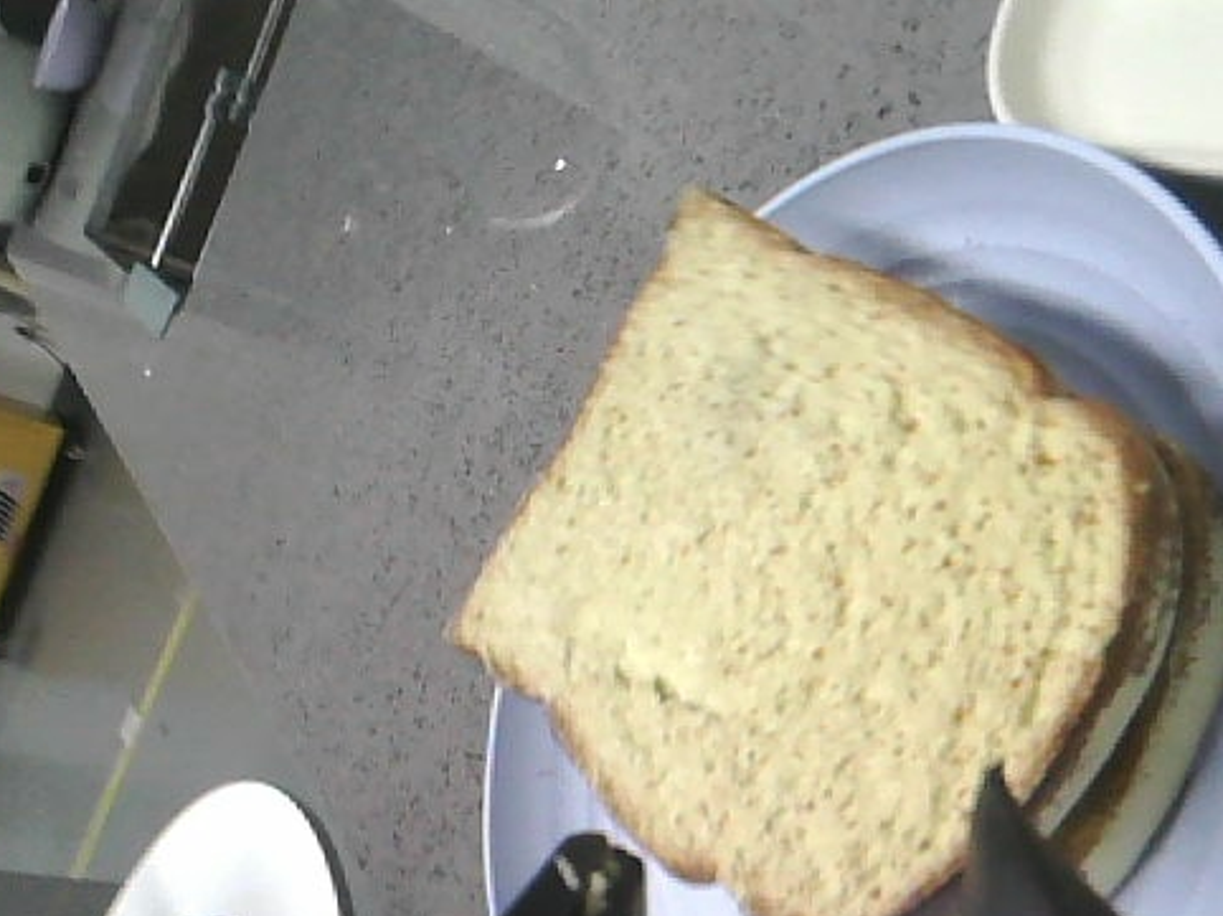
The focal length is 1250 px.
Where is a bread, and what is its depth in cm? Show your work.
Position in the image: (825, 569)
Edge pixels: (657, 854), (974, 319)
Size in the image = sqrt((974 - 657)**2 + (854 - 319)**2) = 622 px
Real size ~ 10.6 cm
Depth = focal length * real size / size in the image = 1250 * 10.6 / 622 = 21.3 cm
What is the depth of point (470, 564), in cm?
42.7
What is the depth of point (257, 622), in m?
0.566
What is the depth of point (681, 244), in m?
0.260
